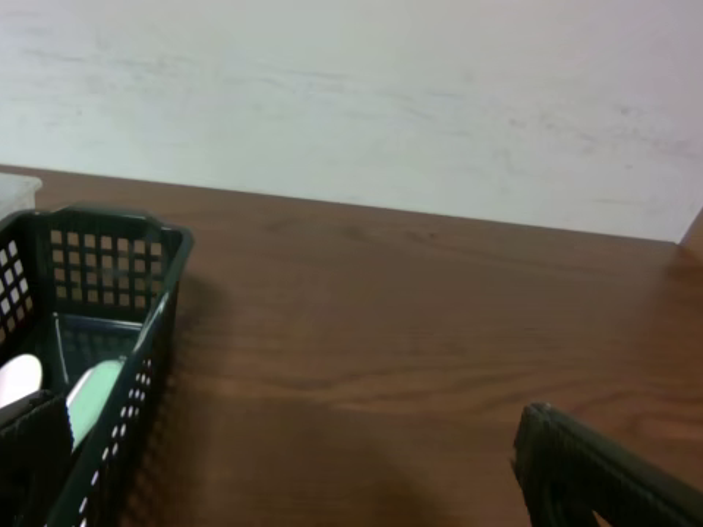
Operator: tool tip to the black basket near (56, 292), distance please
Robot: 12.5 inches.
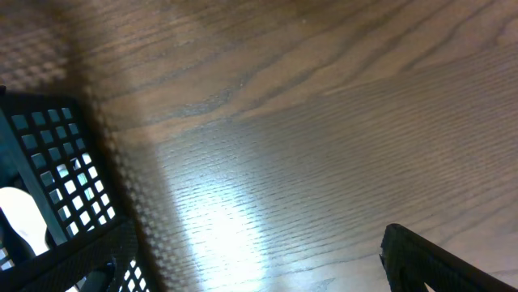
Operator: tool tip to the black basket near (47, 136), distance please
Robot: 6.3 inches.
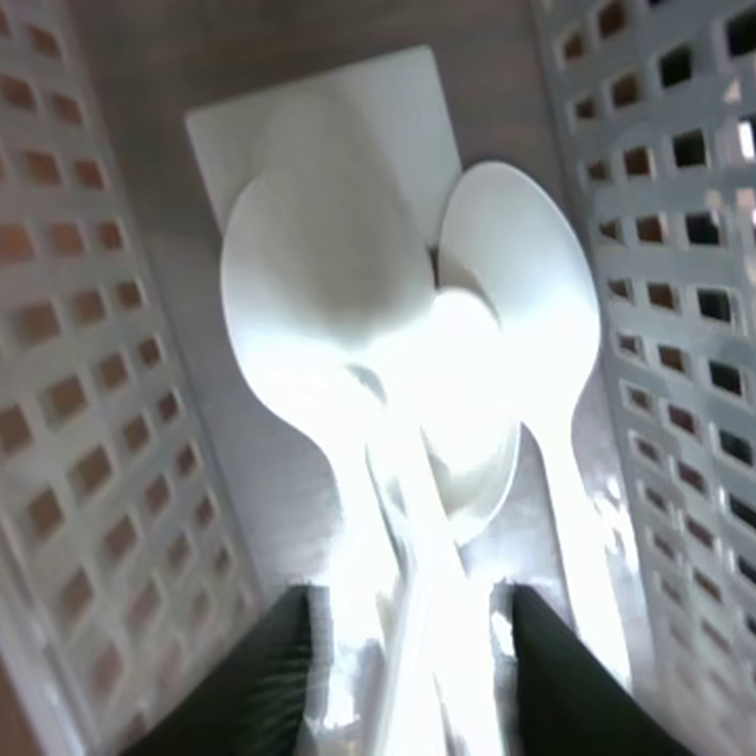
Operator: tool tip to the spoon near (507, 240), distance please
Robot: 4.1 inches.
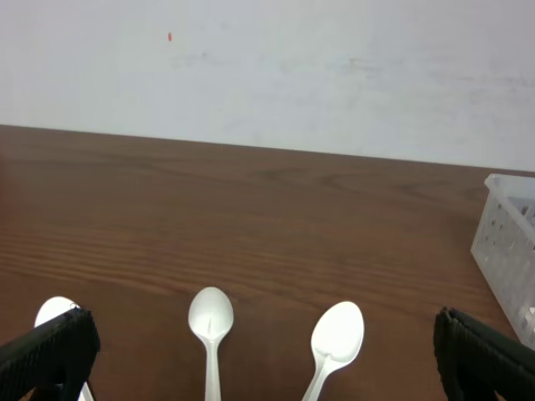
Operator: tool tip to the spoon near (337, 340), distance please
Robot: 8.1 inches.
